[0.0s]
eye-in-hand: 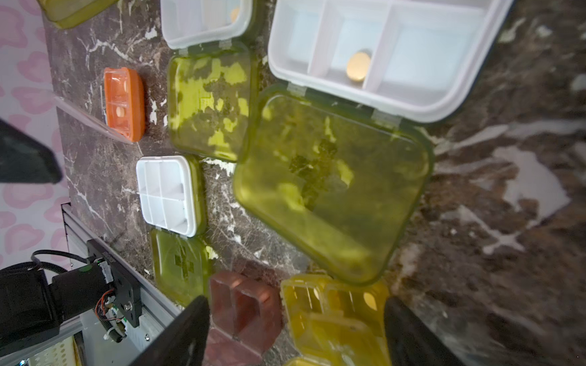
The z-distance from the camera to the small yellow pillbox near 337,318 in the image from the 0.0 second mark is 11 cm.
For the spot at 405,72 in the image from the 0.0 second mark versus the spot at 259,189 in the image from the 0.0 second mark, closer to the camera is the spot at 405,72 in the image from the 0.0 second mark.
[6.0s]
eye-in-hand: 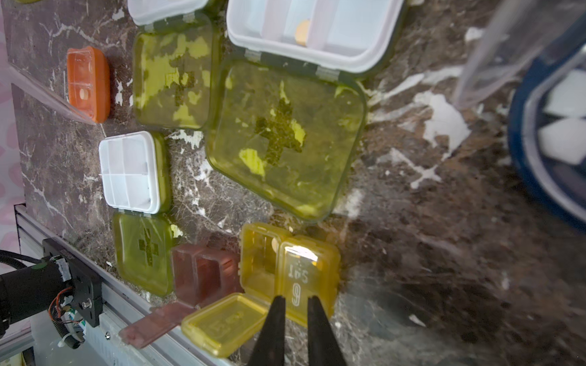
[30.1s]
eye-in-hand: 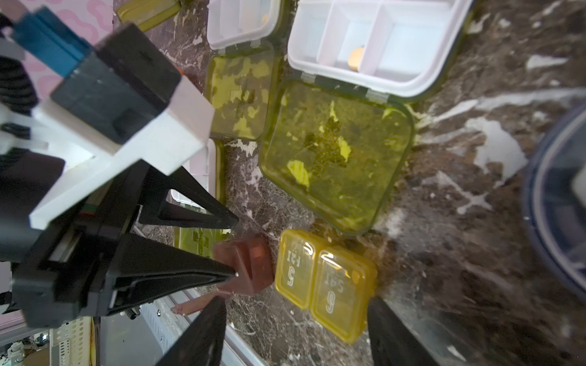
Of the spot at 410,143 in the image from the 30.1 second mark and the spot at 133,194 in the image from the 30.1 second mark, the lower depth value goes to the spot at 410,143 in the image from the 30.1 second mark.
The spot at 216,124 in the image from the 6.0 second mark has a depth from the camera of 16 cm.
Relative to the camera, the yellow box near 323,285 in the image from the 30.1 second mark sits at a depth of 12 cm.
